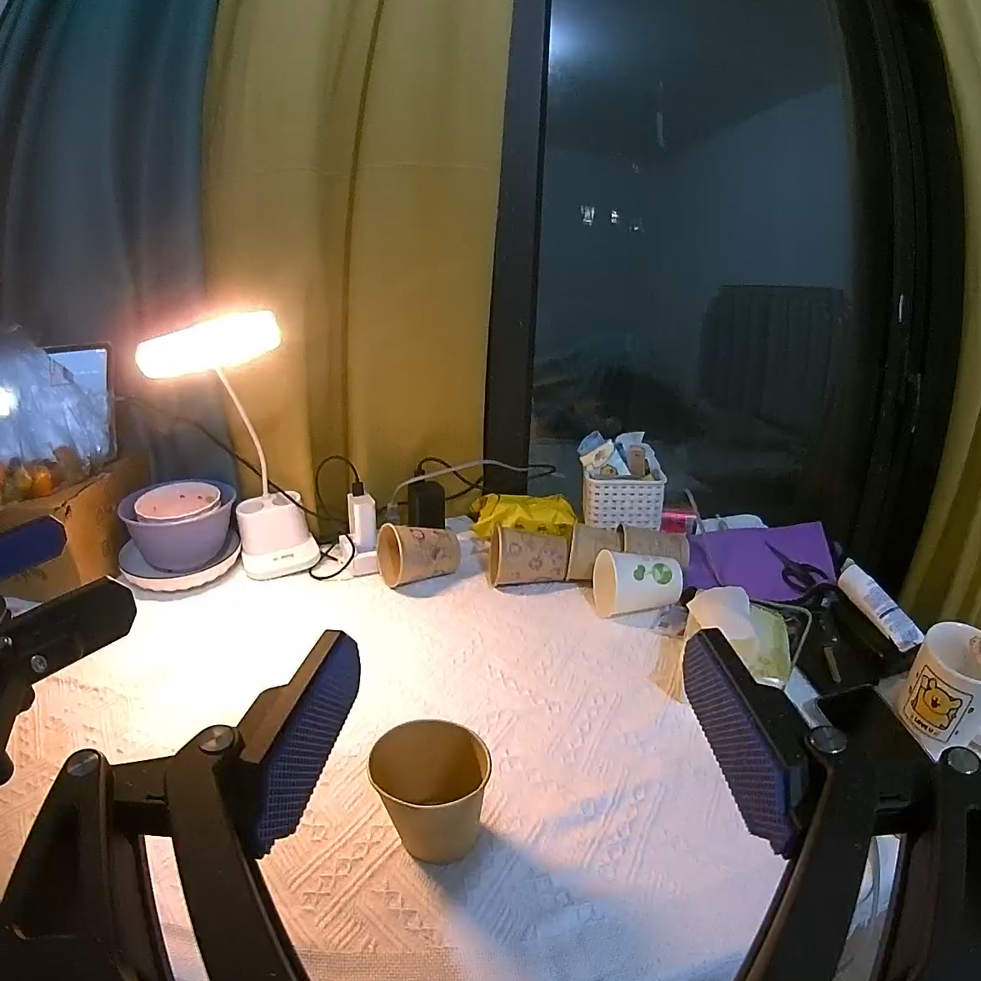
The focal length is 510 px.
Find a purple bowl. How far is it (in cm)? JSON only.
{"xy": [174, 543], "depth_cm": 49.9}
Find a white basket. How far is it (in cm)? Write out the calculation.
Location: (633, 502)
Opposite edges: (582, 499), (664, 503)
Size in pixels = √((664 − 582)² + (503 − 499)²) = 82 px
True size ≈ 10.4 cm
Depth = focal length × true size / size in pixels = 510 × 10.4 / 82 = 64.7 cm
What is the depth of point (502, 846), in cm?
27.4
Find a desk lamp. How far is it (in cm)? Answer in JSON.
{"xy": [276, 539], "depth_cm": 60.6}
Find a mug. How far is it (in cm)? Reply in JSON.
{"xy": [943, 689], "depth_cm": 29.0}
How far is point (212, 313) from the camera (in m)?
0.50
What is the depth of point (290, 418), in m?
0.59
